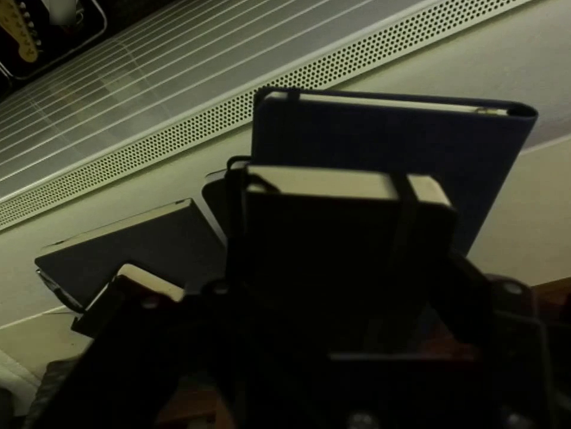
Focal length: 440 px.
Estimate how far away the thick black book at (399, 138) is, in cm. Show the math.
Real span ≈ 13.3 cm
Opposite edges: (280, 88), (502, 182)
Span in the image = √((502 − 280)² + (182 − 88)²) = 241 px
Distance from the camera = focal length × real span ÷ span in the image = 440 × 13.3 ÷ 241 = 24.3 cm
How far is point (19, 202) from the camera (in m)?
0.562
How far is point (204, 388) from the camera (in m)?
0.428
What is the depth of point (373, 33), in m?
0.408
